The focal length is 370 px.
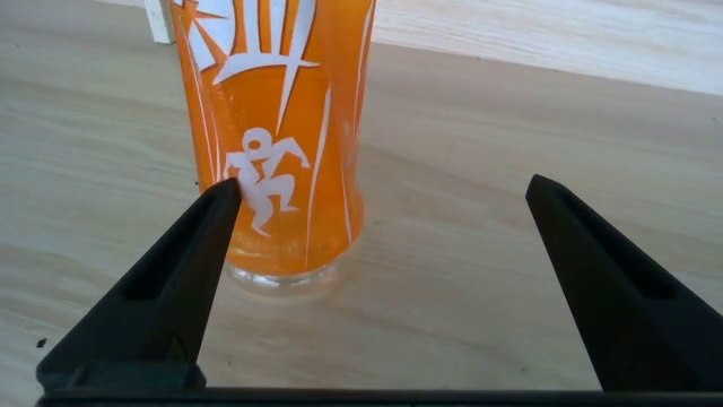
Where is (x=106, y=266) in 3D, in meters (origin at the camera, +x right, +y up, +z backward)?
(-0.117, -0.029, -0.171)

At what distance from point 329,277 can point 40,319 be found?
4.67 inches

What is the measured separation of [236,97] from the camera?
0.357 feet

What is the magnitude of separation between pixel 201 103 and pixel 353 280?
100 mm

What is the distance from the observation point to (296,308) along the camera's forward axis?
0.524 feet

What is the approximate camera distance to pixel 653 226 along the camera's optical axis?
210 millimetres

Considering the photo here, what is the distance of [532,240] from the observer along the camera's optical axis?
19.7cm

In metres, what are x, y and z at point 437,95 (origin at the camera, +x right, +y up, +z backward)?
(0.067, 0.093, -0.316)

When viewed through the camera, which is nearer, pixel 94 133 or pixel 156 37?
pixel 94 133

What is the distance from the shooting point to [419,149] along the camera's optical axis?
255 millimetres

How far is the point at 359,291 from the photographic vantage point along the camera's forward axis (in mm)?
168

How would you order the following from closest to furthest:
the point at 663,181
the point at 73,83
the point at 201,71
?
the point at 201,71 < the point at 663,181 < the point at 73,83

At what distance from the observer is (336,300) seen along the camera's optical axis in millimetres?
164

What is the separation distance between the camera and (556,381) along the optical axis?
14.1 cm

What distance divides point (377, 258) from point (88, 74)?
312 mm

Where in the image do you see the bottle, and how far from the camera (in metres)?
[282, 147], 0.118 metres

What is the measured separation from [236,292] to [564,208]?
0.132 m

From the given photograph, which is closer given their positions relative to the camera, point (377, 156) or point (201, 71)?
point (201, 71)
